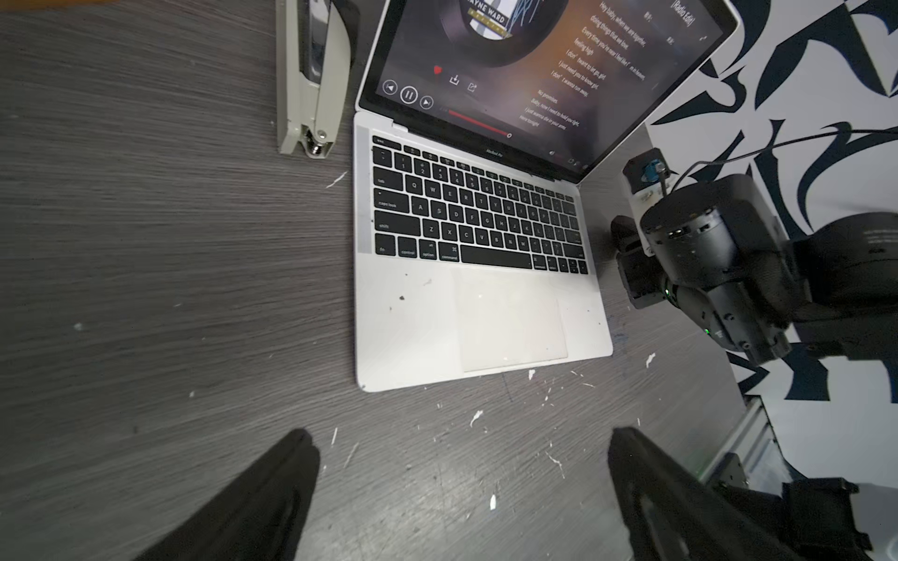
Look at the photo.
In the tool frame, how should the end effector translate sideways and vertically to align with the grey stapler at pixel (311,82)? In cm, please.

10.4 cm left and 9.9 cm up

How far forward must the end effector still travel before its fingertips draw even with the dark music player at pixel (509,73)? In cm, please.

Roughly 24.8 cm

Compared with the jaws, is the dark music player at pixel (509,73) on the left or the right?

Right

